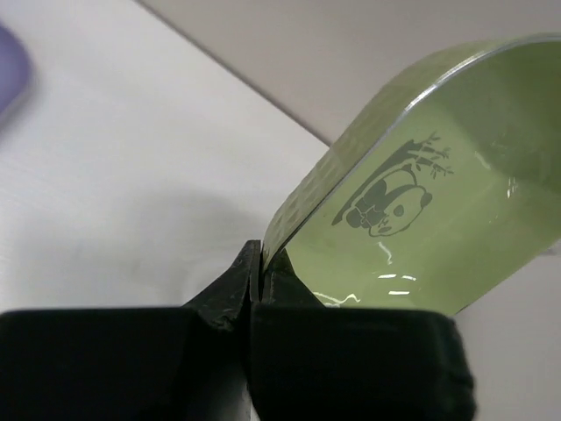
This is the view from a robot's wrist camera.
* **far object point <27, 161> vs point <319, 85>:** point <319, 85>
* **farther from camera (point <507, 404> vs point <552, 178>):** point <507, 404>
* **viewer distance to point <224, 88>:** 526 millimeters
